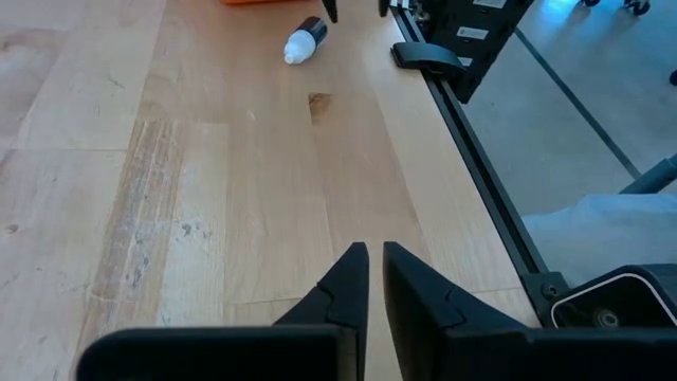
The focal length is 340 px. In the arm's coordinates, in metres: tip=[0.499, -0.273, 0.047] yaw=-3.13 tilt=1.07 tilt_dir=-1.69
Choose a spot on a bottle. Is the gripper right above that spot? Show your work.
Bottle: pixel (309, 35)
Where the gripper would land: (341, 307)
Error right in the picture ≈ -0.029 m
Error up in the picture ≈ 0.174 m
Picture right, in the arm's axes = (cos(yaw), sin(yaw)) = (cos(-3.13), sin(-3.13)) = (-1.000, -0.012)
Picture up, in the arm's axes = (-sin(yaw), cos(yaw)) = (0.012, -1.000)
Move = error right · picture right + error up · picture up = -0.029 · (-1.000, -0.012) + 0.174 · (0.012, -1.000) = (0.031, -0.174) m
Target = tip + move = (0.499, -0.273) + (0.031, -0.174) = (0.530, -0.447) m
Length of the move = √(0.031² + (-0.174)²) = 0.177 m
Lined up (within 0.02 m)? 0.177 ≥ 0.02, so no
